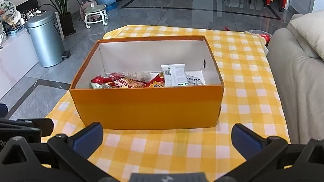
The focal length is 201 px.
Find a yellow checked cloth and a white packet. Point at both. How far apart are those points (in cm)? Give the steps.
Yellow checked cloth: at (245, 78), depth ≈ 55.0 cm
White packet: at (174, 75), depth ≈ 48.8 cm
Gap across the image ≈ 20.9 cm
Depth gap = 55.0 - 48.8 = 6.2 cm
Total distance = √(gap across the image² + depth gap²) = √(20.9² + 6.2²) = 21.8 cm
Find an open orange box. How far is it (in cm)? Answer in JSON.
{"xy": [147, 108], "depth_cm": 37.6}
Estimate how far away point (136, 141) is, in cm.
39.2
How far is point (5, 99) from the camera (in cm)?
108.9
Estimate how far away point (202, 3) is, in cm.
261.3
